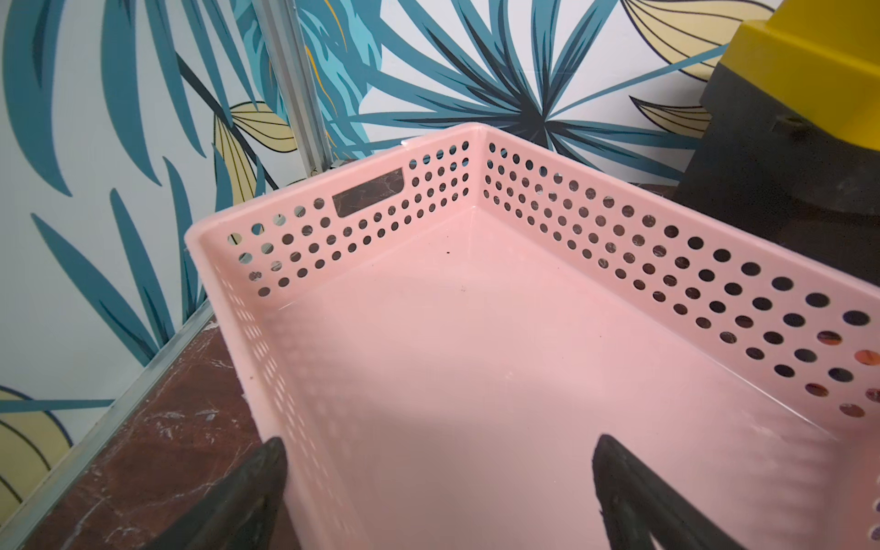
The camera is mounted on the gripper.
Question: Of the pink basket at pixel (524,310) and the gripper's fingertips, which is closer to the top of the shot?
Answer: The pink basket at pixel (524,310)

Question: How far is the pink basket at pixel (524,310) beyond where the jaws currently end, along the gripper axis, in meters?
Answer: 0.14 m

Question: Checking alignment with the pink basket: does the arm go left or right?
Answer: Right

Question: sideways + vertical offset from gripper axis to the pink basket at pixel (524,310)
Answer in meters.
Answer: Right by 0.07 m, then down by 0.05 m

